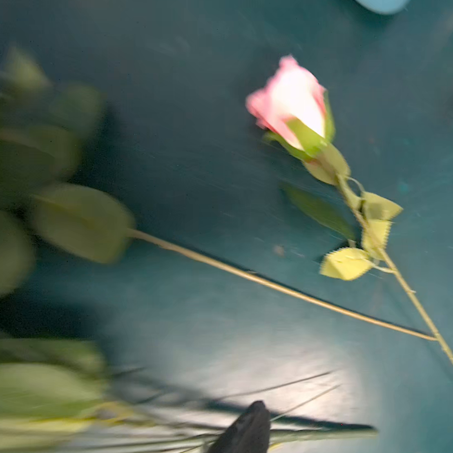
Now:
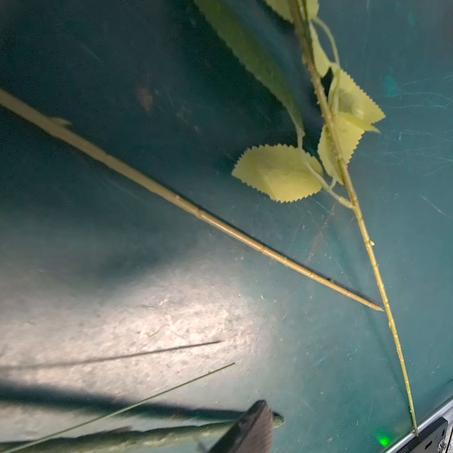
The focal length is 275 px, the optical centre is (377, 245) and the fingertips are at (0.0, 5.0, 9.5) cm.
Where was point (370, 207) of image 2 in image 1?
[407, 268]
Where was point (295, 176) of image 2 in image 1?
[354, 263]
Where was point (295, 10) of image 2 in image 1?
[334, 179]
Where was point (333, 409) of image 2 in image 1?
[415, 426]
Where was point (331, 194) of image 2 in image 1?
[377, 268]
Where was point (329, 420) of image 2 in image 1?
[414, 435]
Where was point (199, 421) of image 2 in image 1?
[326, 428]
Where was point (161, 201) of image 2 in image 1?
[288, 296]
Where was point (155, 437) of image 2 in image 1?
[302, 435]
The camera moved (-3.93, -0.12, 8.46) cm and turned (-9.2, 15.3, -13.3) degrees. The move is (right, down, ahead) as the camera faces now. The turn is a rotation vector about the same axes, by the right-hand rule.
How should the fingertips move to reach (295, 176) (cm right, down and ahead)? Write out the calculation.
Same point in image 1: (354, 263)
Lens distortion: small, but non-square pixels can throw off triangulation
Estimated depth: about 15.2 cm
Right of the camera: about -4.5 cm
Down from the camera: about -3.6 cm
From the fingertips = (right, down, depth) - fingertips = (-4.5, -3.6, 15.2) - (0.0, 5.0, 9.5) = (-4.5, -8.6, 5.7) cm
Would closing now pinch that exact spot? no
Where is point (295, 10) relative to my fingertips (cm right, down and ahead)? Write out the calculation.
Same point in image 1: (334, 179)
Lens distortion: small
Without the rotation = (334, 179) rotated by (9.2, -15.3, 13.3) degrees = (274, 104)
Shift in y = 104 - 10 = 94 px
Pixels from centre = 104 - 245 = -141 px
Depth = (focal length * move down - pixels from centre * move ahead) / shift = (275 * (-0.12) - (-141) * 8.46) / 94 = (-33 - (-1192.86)) / 94 = 1159.86 / 94 = 12.3 cm
Right of the camera: about -3.7 cm
Down from the camera: about -9.9 cm
From the fingertips = (right, down, depth) - fingertips = (-3.7, -9.9, 12.3) - (0.0, 5.0, 9.5) = (-3.7, -14.9, 2.8) cm
Would closing now pinch that exact spot? no
